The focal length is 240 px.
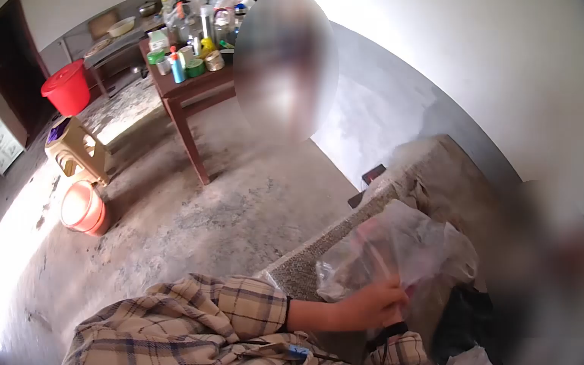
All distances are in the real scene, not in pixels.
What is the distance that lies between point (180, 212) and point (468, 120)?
168.4 cm

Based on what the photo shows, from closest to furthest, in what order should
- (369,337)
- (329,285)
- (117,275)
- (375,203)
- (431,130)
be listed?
(369,337)
(329,285)
(375,203)
(431,130)
(117,275)

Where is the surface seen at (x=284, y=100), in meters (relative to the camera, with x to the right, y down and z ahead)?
(-0.049, -0.601, 1.653)

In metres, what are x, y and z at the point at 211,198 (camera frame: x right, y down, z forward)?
(-0.549, 0.105, 1.536)

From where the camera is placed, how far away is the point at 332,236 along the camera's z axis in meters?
0.59

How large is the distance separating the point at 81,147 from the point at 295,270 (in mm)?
1974

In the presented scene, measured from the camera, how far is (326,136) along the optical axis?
1577 millimetres

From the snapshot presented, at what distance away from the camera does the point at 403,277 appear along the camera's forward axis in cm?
34.4

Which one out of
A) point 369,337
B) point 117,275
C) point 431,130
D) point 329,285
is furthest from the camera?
point 117,275

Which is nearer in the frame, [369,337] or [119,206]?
[369,337]

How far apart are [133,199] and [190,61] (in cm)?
117.6

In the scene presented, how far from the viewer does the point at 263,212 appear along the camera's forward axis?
1498 mm

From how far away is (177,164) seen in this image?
166.7cm

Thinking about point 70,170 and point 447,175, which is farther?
point 70,170

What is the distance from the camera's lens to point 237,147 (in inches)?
67.88

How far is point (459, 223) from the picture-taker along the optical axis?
58.8 cm

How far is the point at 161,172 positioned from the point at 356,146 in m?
1.43

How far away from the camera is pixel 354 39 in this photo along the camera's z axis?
1.00 meters

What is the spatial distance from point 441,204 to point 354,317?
528 millimetres

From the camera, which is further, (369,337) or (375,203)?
(375,203)

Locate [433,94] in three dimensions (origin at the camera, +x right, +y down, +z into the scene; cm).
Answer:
(58.3, -36.2, 78.8)

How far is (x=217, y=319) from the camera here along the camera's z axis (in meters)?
0.24

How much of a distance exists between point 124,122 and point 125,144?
0.42 m
